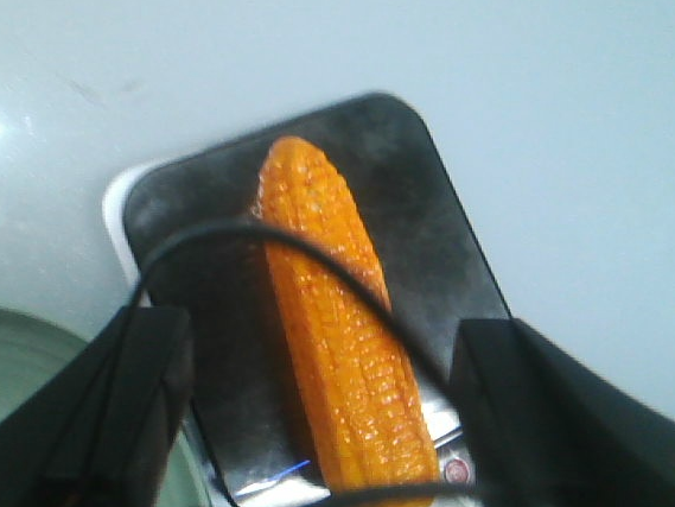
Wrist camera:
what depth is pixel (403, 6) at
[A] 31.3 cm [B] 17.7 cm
[A]
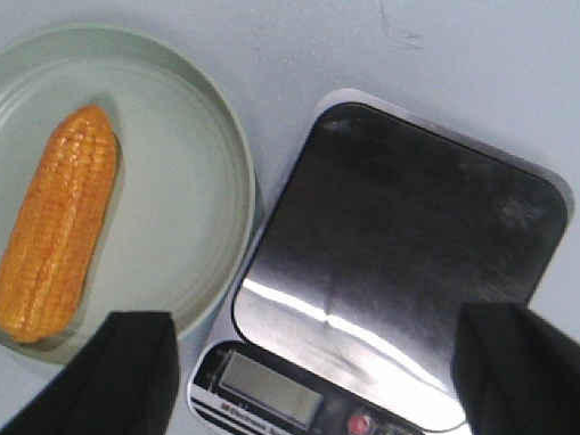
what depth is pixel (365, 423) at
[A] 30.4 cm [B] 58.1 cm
[A]
